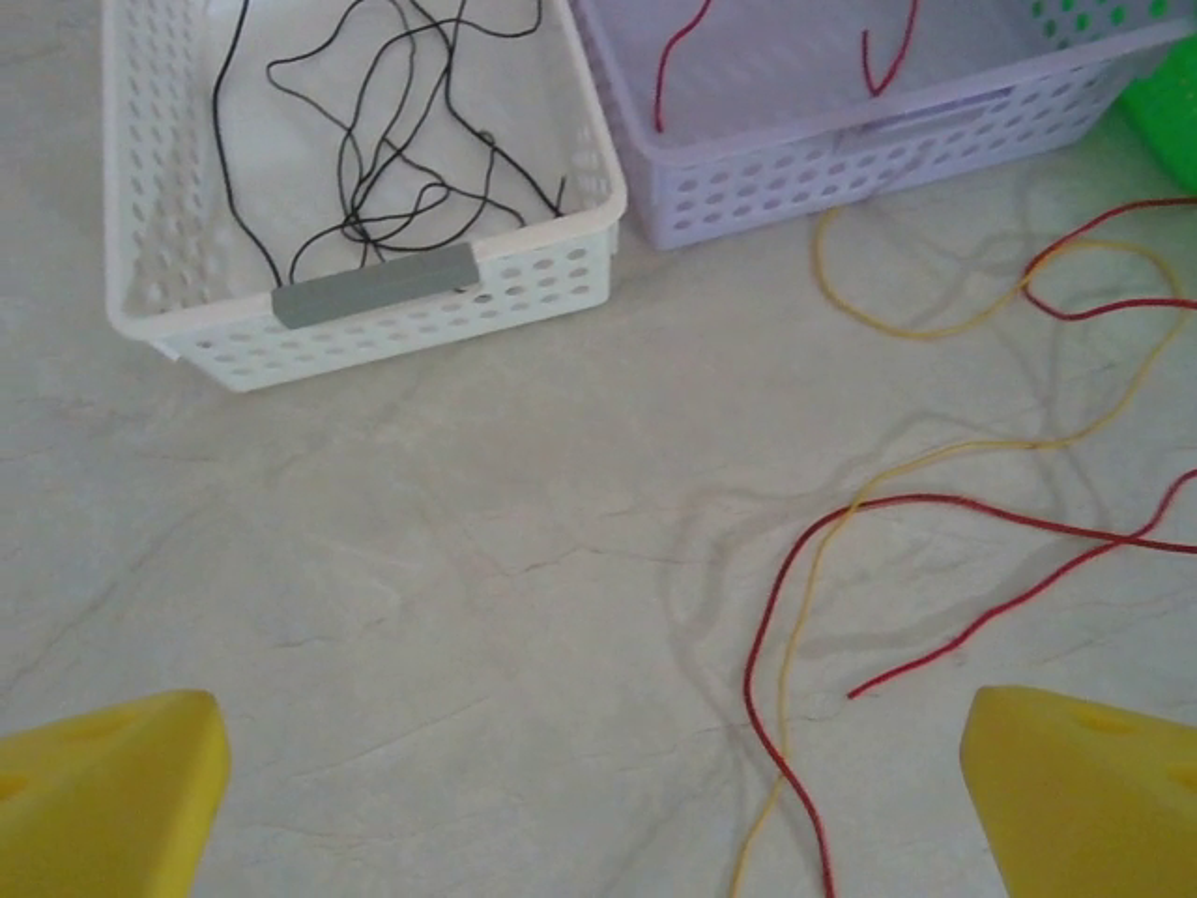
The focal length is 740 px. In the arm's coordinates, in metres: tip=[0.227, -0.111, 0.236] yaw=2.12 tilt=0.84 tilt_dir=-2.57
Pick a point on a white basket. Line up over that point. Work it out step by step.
White basket: at (189, 290)
Going straight down, the gripper lands at: (608, 744)
Offset right in the image ≈ -0.191 m
Offset up in the image ≈ 0.199 m
Image right, in the arm's axes = (cos(yaw), sin(yaw)) = (cos(2.12), sin(2.12)) = (-0.522, 0.853)
Image up, in the arm's axes = (-sin(yaw), cos(yaw)) = (-0.853, -0.522)
Move = offset right * image right + offset up * image up = -0.191 * (-0.522, 0.853) + 0.199 * (-0.853, -0.522) = (-0.070, -0.267) m
New position = tip + move = (0.227, -0.111) + (-0.070, -0.267) = (0.157, -0.378) m
Distance to move = sqrt((-0.070)^2 + (-0.267)^2) = 0.276 m
Lined up to begin with (within 0.02 m)? 0.276 >= 0.02, so no
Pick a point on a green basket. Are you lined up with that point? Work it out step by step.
Green basket: at (1162, 101)
Going straight down, the gripper lands at: (608, 744)
Offset right in the image ≈ 0.278 m
Offset up in the image ≈ 0.287 m
Image right, in the arm's axes = (cos(yaw), sin(yaw)) = (cos(2.12), sin(2.12)) = (-0.522, 0.853)
Image up, in the arm's axes = (-sin(yaw), cos(yaw)) = (-0.853, -0.522)
Move = offset right * image right + offset up * image up = 0.278 * (-0.522, 0.853) + 0.287 * (-0.853, -0.522) = (-0.390, 0.087) m
New position = tip + move = (0.227, -0.111) + (-0.390, 0.087) = (-0.163, -0.024) m
Distance to move = sqrt((-0.390)^2 + 0.087^2) = 0.400 m
Lined up (within 0.02 m)? 0.400 >= 0.02, so no
